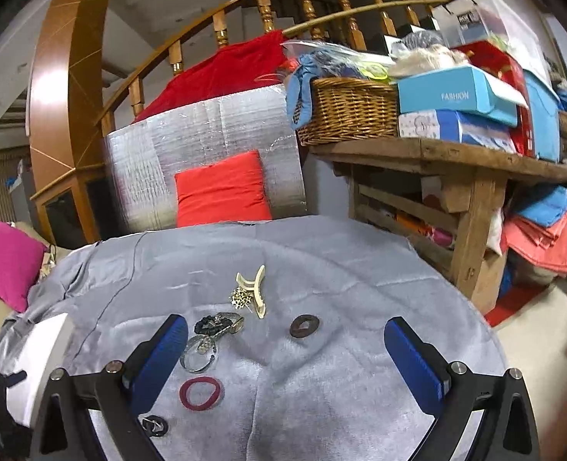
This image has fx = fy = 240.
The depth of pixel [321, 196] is 1213 millimeters.
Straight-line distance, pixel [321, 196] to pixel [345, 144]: 546 millimeters.
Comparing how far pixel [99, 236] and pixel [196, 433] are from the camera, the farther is pixel [99, 236].
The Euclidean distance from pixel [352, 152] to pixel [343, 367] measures 576 millimeters.
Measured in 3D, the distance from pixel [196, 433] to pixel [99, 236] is 1151 millimeters.
